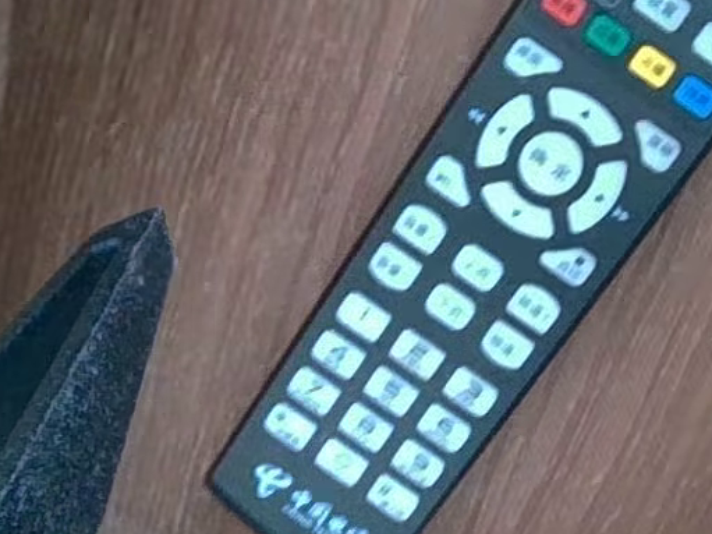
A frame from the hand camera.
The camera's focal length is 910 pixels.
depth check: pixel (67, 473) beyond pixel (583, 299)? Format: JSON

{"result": false}

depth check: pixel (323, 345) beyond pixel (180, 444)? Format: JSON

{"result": false}

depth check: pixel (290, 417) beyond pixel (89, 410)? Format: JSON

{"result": true}

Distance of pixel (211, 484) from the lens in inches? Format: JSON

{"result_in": 8.6}

